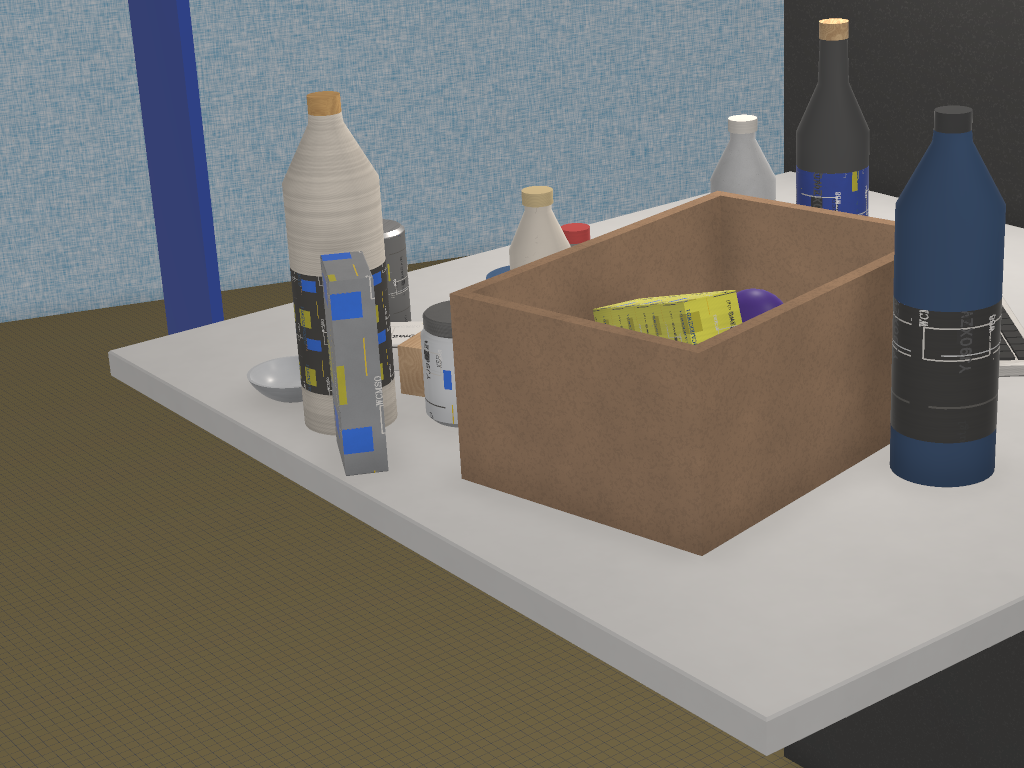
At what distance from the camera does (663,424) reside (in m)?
1.49

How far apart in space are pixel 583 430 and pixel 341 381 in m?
0.23

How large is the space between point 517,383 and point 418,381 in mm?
286

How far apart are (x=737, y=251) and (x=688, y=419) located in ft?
1.40

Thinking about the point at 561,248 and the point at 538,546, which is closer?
the point at 538,546

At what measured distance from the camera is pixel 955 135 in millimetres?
1524

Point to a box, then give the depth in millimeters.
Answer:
(354,362), 1652 millimeters

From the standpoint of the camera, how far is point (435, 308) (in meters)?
1.78

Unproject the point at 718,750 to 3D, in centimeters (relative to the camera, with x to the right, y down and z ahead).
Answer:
(31.7, 56.3, 293.9)

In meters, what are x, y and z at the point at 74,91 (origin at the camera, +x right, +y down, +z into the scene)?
(-1.129, -0.755, 4.940)

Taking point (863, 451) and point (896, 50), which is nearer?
point (863, 451)

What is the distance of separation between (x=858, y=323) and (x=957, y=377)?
0.318ft

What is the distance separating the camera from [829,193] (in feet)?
6.53

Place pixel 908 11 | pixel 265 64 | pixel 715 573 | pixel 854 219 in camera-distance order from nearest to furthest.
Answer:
pixel 715 573, pixel 854 219, pixel 908 11, pixel 265 64

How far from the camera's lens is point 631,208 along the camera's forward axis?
5.54m

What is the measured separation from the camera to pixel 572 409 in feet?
5.09

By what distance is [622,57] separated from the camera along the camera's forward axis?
17.652 ft

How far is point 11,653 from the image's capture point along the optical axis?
10.981 feet
